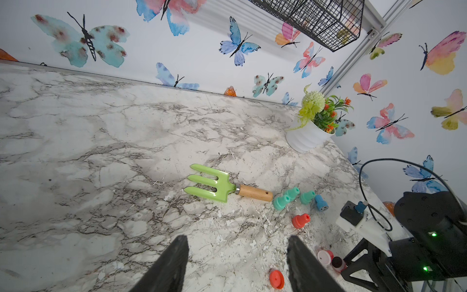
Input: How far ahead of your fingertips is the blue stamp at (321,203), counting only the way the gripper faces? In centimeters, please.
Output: about 27.3 centimeters
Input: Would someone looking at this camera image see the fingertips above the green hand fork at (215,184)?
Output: no
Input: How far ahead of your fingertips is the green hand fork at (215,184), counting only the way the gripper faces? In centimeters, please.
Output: about 21.4 centimeters
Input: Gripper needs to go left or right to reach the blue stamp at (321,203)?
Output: right
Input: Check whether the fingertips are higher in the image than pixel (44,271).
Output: yes
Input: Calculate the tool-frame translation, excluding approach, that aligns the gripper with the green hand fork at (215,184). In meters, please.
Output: left 0.043 meters, down 0.131 meters
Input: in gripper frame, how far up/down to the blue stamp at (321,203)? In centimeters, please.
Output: down 23.8 centimeters
